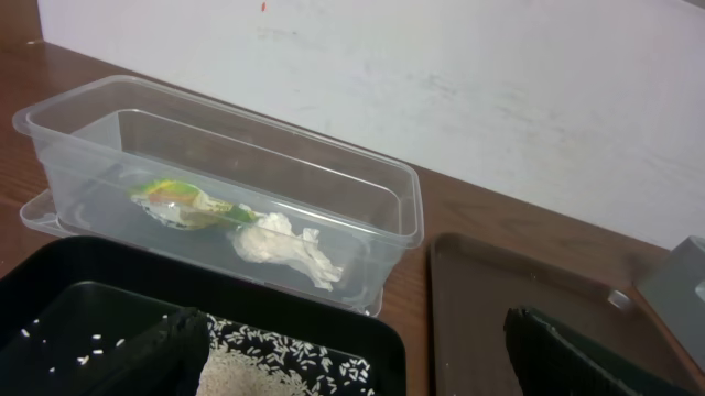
Okay, point (x=133, y=288) versus point (x=548, y=229): which one's closer to the camera?
Answer: point (x=133, y=288)
Determine the additional camera distance of point (x=35, y=50) over point (x=388, y=229). I need it in centimetres. No need to be exact.
Answer: around 17 centimeters
whats closer to the camera point (x=199, y=298) or point (x=507, y=380)
Answer: point (x=199, y=298)
Is point (x=64, y=172) out past 10 centimeters from the camera?
Answer: yes
Let me check the distance from point (x=388, y=229) to point (x=507, y=380). I need it in centimetres. No need to be exact.
Answer: around 18 centimeters
